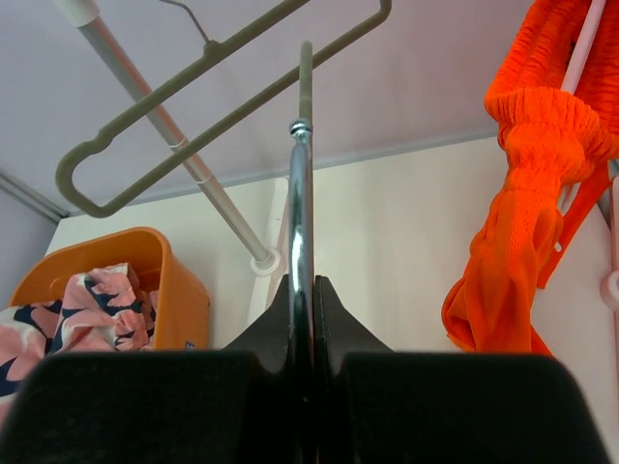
From where the camera stands, is the spot at pixel [243, 320] or the point at [522, 213] closer?
Answer:
the point at [522, 213]
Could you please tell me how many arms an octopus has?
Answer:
An octopus has eight arms.
The spot at pixel [74, 241] — depth? In metres, please.
Answer:
~0.867 metres
Camera-to-point at [86, 308] range? In metres, please.
Answer:
~0.559 metres
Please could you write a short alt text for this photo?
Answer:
A dark gripper in front of a light-coloured rack, with orange cloth hanging on one side and a container of patterned fabric on the other.
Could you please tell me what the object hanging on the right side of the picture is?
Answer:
It is a bunched-up piece of bright orange fabric.
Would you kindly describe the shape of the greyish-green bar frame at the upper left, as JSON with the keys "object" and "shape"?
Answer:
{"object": "greyish-green bar frame", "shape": "long, narrow loop with rounded ends"}
Estimate how far from the lens the spot at pixel [521, 339] is. In metres, please.
Answer:
~0.205 metres
